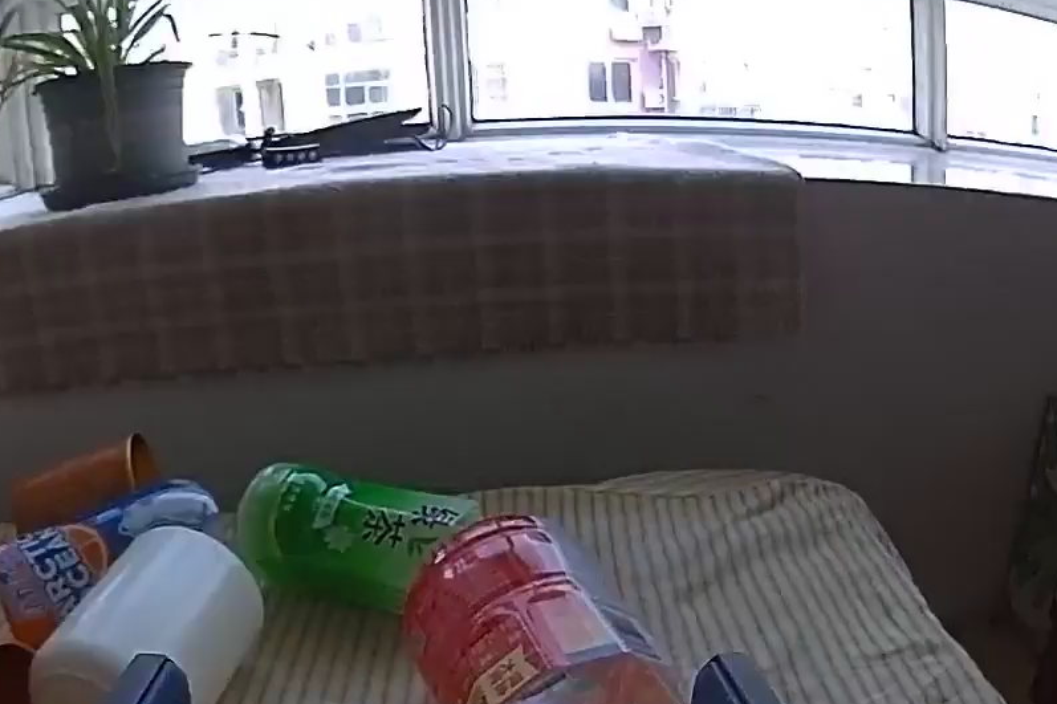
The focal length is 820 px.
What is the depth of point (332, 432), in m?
0.605
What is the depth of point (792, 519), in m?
0.439
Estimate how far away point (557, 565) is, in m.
0.292
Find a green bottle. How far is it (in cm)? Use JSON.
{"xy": [313, 532], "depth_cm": 39.0}
